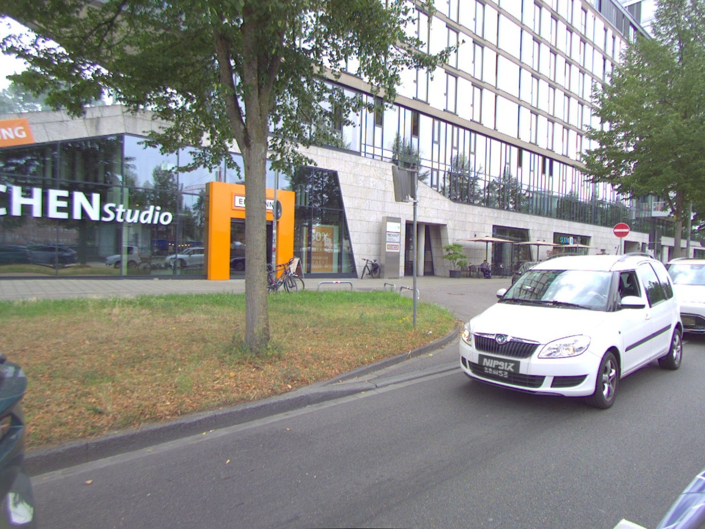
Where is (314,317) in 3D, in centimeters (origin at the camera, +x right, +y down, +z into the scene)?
(-77, 103, 891)

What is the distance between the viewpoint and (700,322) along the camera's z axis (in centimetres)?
825

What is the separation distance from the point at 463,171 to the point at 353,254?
11528 millimetres

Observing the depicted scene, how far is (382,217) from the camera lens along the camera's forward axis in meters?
25.0

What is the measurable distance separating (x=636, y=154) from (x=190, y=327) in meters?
17.7

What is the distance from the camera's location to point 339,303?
11798mm

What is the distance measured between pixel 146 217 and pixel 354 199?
10.6 meters

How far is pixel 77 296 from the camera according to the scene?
452 inches

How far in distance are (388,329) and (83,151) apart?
82.0 feet

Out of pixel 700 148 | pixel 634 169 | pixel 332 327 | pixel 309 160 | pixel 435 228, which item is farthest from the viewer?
pixel 435 228

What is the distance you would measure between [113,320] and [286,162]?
170 inches

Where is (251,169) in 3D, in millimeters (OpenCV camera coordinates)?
(-1325, -1204, 5766)

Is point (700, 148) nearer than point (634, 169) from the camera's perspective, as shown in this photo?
Yes

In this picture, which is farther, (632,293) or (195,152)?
(195,152)

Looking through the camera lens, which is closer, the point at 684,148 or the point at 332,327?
the point at 332,327

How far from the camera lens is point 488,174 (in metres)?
31.9

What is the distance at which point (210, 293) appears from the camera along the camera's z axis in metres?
12.0

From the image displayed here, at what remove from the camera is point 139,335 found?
683cm

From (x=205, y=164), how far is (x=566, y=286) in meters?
7.04

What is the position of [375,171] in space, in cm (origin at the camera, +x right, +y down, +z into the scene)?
(127, -505, 2456)

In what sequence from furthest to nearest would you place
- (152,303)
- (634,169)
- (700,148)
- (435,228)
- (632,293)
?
(435,228) → (634,169) → (700,148) → (152,303) → (632,293)

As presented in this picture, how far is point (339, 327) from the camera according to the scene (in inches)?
317

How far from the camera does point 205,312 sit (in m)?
9.33
